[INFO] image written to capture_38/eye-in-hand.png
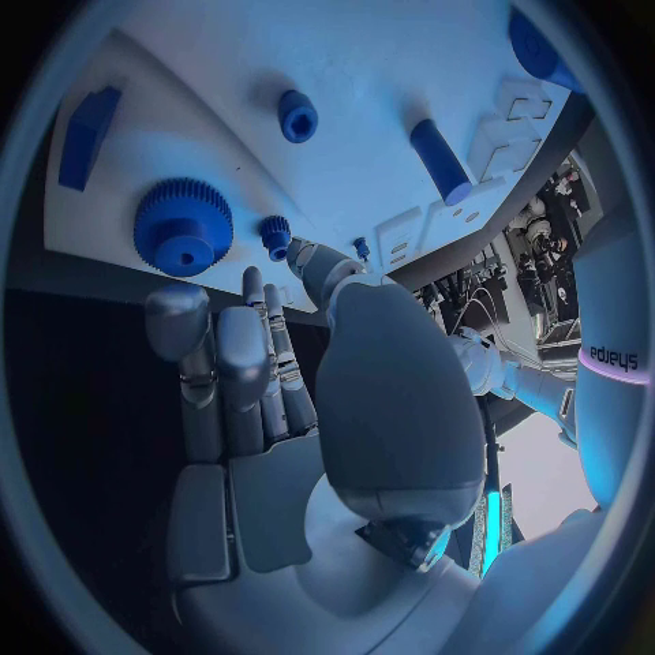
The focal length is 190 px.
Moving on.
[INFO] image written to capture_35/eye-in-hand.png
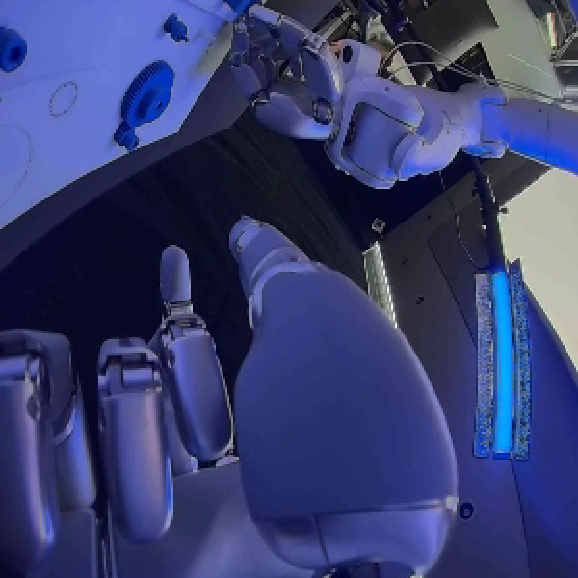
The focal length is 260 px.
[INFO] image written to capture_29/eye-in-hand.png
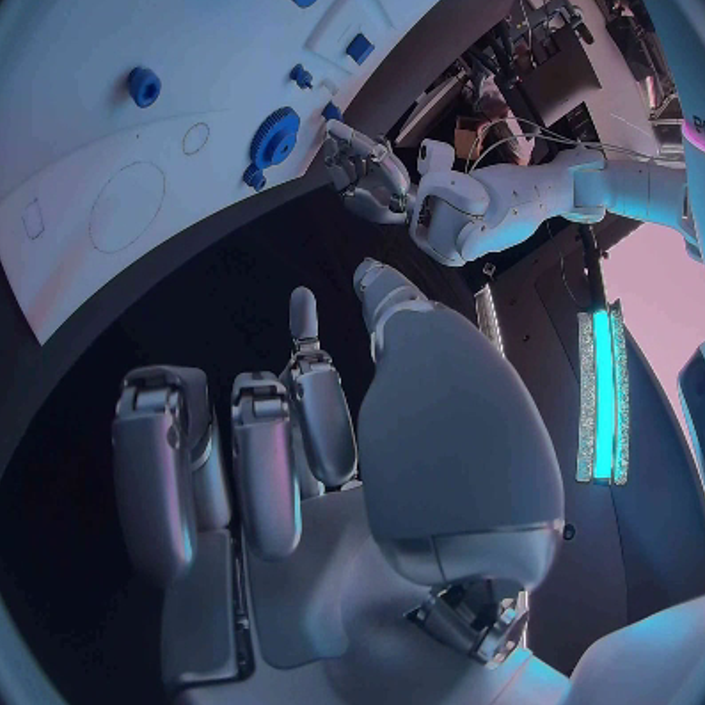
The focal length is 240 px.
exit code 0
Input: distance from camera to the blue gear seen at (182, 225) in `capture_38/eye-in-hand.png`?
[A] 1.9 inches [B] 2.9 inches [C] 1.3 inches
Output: B
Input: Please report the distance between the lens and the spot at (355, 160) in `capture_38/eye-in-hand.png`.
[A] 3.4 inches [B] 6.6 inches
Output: A
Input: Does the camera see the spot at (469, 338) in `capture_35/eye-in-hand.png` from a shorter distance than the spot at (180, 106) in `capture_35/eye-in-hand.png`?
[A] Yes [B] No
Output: B
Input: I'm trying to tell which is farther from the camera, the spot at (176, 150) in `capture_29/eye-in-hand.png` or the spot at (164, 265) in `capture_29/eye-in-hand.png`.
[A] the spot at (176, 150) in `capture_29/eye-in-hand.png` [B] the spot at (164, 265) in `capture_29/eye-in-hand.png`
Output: B
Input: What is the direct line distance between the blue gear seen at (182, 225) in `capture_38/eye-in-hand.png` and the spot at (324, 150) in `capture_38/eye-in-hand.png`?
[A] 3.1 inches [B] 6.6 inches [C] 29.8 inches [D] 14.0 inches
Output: A
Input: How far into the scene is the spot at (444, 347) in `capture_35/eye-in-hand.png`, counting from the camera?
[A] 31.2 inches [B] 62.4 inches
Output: B
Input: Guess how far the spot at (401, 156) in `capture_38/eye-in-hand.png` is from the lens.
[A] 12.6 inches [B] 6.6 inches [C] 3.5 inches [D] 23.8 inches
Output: C
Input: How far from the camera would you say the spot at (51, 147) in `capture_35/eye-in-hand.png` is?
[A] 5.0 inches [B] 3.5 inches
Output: A
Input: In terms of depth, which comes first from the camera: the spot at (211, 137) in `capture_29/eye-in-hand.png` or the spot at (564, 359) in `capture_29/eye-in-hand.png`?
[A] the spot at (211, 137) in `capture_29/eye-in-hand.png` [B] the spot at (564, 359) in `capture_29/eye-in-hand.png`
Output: A
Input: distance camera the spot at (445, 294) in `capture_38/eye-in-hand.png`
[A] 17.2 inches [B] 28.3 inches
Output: B
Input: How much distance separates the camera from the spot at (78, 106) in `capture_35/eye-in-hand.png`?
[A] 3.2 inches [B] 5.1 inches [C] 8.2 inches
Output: B
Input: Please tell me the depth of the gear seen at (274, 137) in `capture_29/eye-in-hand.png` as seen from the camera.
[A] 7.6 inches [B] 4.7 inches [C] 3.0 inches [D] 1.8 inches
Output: A
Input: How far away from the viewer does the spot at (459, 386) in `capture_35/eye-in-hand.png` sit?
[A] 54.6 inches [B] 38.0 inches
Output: A
